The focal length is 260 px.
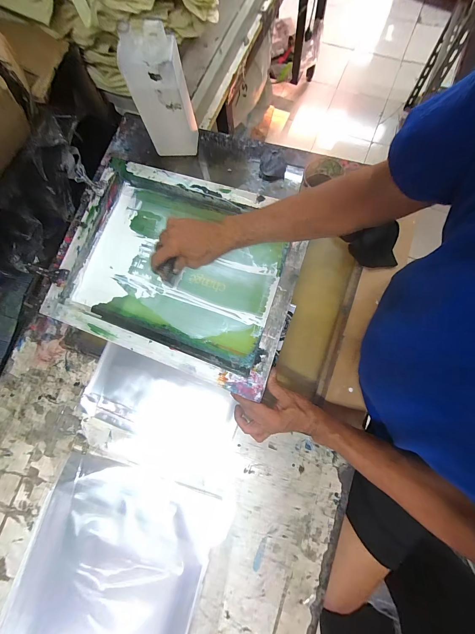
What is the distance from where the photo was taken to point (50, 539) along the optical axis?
0.459 metres

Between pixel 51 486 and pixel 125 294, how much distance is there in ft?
1.257

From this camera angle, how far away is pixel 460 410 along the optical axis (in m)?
0.200

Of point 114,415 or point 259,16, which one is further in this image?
point 259,16

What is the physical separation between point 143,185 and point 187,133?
0.466 ft

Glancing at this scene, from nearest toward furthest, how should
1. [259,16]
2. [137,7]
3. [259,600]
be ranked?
1. [259,600]
2. [137,7]
3. [259,16]

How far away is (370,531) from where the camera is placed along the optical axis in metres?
0.451

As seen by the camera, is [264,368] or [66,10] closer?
[264,368]

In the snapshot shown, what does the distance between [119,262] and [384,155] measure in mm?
1611

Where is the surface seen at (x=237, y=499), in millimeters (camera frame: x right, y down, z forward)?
(0, 325, 468)

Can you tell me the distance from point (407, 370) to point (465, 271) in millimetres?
114

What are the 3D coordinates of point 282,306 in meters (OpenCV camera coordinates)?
(0.079, -0.019, 0.458)

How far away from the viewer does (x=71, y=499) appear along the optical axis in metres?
0.475

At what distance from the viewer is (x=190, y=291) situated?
52.6cm

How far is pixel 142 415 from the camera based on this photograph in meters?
0.509

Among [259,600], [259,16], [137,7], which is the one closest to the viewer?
[259,600]

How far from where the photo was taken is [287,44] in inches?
49.12

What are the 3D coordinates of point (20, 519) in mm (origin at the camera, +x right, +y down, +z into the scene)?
(-401, 374, 485)

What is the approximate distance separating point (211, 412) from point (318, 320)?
291 millimetres

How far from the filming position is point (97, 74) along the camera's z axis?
24.50 inches

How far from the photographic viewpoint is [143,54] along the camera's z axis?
1.371ft

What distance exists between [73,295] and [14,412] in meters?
0.256
